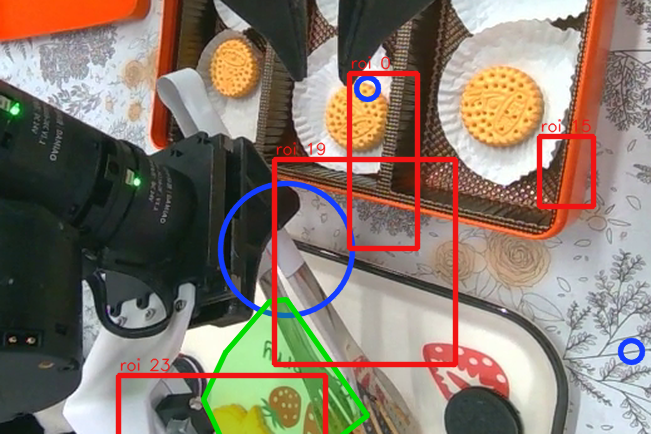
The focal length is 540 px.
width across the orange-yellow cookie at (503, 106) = 1.9 in
